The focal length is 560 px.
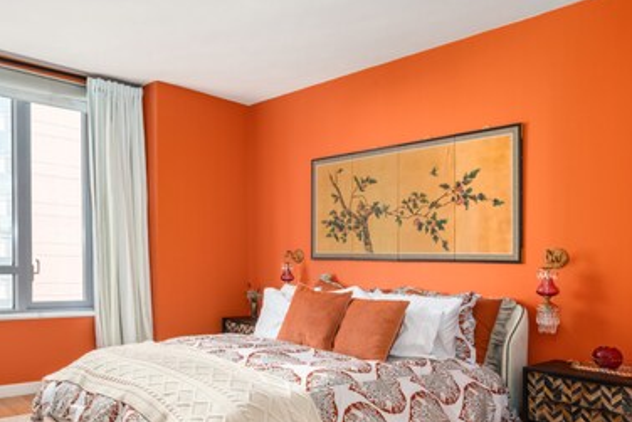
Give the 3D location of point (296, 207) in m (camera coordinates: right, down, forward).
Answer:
(-0.18, -0.02, 4.98)

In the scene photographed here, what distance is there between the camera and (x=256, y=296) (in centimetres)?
509

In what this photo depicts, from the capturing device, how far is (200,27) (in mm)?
3687

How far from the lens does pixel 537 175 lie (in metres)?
3.52

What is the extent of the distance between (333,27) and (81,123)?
239 cm

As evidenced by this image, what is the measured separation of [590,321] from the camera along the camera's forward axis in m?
3.23

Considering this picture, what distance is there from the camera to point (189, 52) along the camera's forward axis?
413cm

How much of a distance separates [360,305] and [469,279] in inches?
34.7

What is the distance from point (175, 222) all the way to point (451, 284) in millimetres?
2411

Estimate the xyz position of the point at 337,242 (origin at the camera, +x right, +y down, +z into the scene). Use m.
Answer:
(0.16, 0.27, 4.58)

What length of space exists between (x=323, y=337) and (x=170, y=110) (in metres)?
2.63

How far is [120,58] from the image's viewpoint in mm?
4216

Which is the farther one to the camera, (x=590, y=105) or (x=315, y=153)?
(x=315, y=153)

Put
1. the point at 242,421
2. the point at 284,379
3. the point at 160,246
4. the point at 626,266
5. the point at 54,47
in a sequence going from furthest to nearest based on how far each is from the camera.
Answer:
the point at 160,246, the point at 54,47, the point at 626,266, the point at 284,379, the point at 242,421

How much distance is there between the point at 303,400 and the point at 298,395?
29mm

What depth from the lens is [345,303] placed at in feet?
11.3

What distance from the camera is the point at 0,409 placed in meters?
3.73

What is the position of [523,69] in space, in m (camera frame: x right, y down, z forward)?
(1.27, -0.86, 3.64)

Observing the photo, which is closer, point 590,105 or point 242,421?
point 242,421

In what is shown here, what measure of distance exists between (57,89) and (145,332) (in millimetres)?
2131

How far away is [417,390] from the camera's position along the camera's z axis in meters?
2.75

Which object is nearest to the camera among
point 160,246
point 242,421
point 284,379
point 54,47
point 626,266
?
point 242,421

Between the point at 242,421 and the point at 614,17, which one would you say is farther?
the point at 614,17
